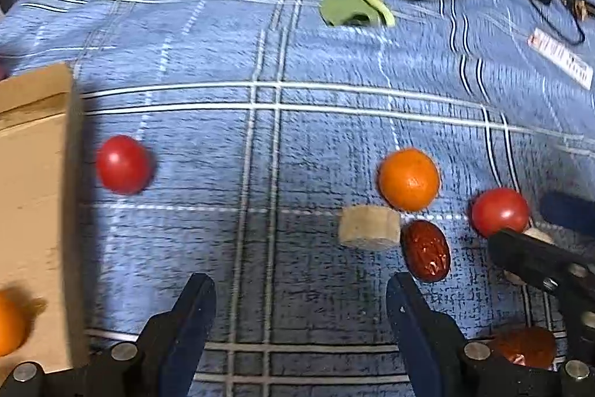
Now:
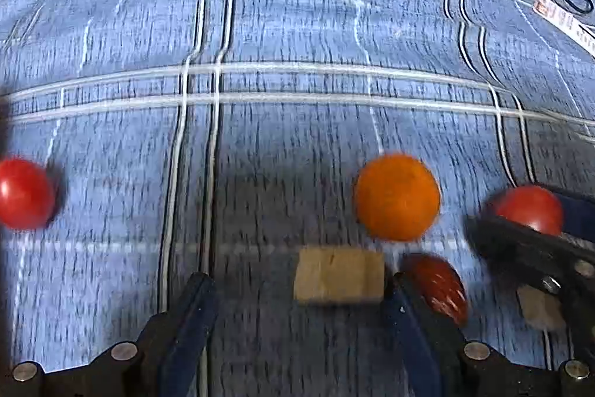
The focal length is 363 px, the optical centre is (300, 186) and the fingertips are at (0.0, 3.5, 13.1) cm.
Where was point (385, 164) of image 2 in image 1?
[399, 155]
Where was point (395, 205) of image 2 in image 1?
[407, 183]
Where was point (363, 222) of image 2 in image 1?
[384, 197]
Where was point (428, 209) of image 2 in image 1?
[430, 187]
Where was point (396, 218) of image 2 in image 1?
[407, 192]
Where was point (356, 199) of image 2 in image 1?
[379, 182]
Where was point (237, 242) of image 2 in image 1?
[295, 208]
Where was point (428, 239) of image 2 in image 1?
[431, 212]
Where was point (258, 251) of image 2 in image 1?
[310, 214]
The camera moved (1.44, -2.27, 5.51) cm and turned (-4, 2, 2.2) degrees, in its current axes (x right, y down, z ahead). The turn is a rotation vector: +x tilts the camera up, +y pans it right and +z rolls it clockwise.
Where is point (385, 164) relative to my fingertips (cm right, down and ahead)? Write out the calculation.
Match in image 1: (399, 155)
Lens distortion: small
With the camera's turn undone = (399, 155) rotated by (4, -2, -2.2) degrees = (385, 126)
Shift in y = 126 - 164 = -38 px
Pixels from centre = 126 - 186 = -60 px
Depth = (focal length * move down - pixels from centre * move ahead) / shift = (363 * (-2.27) - (-60) * 5.51) / (-38) = (-824.01 - (-330.6)) / (-38) = -493.41 / (-38) = 13.0 cm
Right of the camera = (x - centre x) * depth / focal length = (385 - 300) * 13.0 / 363 = 3.0 cm
Down from the camera = (y - centre y) * depth / focal length = (164 - 186) * 13.0 / 363 = -0.8 cm
Offset = (right, down, depth) - fingertips = (3.0, -0.8, 13.0) - (0.0, 3.5, 13.1) = (3.0, -4.3, -0.1) cm
Would closing now pinch that exact spot? no
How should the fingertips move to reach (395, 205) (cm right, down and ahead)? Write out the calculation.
Match in image 1: (407, 183)
Lens distortion: small
With the camera's turn undone = (407, 183) rotated by (4, -2, -2.2) degrees = (393, 154)
Shift in y = 154 - 205 = -51 px
Pixels from centre = 154 - 186 = -32 px
Depth = (focal length * move down - pixels from centre * move ahead) / shift = (363 * (-2.27) - (-32) * 5.51) / (-51) = (-824.01 - (-176.32)) / (-51) = -647.69 / (-51) = 12.7 cm
Right of the camera = (x - centre x) * depth / focal length = (395 - 300) * 12.7 / 363 = 3.3 cm
Down from the camera = (y - centre y) * depth / focal length = (205 - 186) * 12.7 / 363 = 0.7 cm
Offset = (right, down, depth) - fingertips = (3.3, 0.7, 12.7) - (0.0, 3.5, 13.1) = (3.3, -2.8, -0.4) cm
Would closing now pinch that exact spot? no
